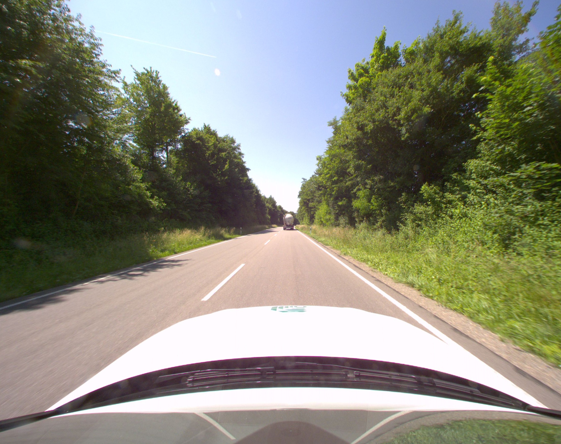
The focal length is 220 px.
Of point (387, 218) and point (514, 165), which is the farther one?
point (387, 218)

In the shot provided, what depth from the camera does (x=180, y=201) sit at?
85.1 feet

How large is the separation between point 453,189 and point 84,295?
44.7 ft

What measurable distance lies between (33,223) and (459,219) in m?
19.7

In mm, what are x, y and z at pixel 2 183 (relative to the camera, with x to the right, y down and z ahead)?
(-10593, -1447, 8651)

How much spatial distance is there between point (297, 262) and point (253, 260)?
6.22ft

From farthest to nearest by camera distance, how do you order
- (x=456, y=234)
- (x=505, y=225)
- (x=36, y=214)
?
(x=36, y=214), (x=456, y=234), (x=505, y=225)

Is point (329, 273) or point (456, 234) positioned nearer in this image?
point (329, 273)

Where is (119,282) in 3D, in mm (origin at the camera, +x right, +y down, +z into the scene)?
(-4391, 1632, 6113)

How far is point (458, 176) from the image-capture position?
951 centimetres

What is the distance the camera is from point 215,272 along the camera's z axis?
7014 mm

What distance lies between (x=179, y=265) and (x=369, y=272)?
22.3 feet

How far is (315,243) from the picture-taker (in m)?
17.0

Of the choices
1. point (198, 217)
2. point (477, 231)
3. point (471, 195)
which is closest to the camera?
point (477, 231)

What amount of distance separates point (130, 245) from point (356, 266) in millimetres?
10854

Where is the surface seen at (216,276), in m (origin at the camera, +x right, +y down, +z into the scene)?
(-1.86, 1.57, 6.47)

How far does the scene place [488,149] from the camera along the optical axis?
8422mm

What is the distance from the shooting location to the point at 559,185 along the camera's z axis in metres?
6.15

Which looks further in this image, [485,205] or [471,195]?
[471,195]

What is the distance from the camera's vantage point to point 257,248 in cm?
1361

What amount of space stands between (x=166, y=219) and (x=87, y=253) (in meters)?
13.8

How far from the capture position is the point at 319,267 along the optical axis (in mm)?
7581

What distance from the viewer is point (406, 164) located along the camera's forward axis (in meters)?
12.5
